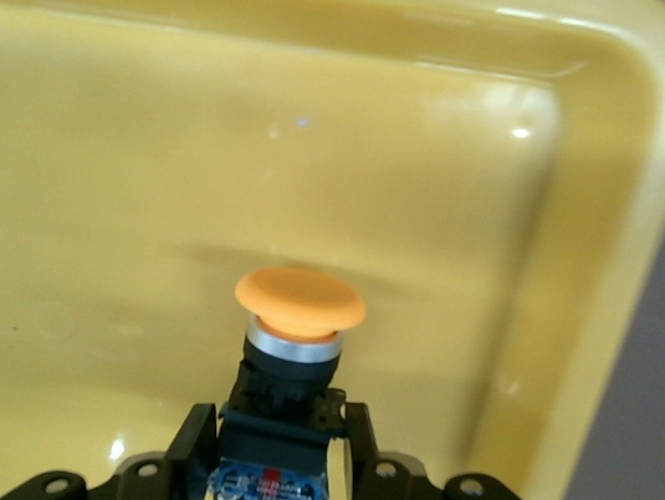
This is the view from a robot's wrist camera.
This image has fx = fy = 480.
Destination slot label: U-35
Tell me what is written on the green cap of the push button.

The button's cap is orange rather than green, and no writing is visible on it.

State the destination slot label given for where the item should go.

The destination slot label is U-35.

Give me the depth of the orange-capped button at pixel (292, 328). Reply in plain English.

It's about 13.6 cm away.

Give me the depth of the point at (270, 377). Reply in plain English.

It's 13.9 cm away.

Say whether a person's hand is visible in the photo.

No, none is visible.

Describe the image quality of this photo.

The photo is somewhat soft and grainy, with small bright glare spots on the shiny yellow surface.

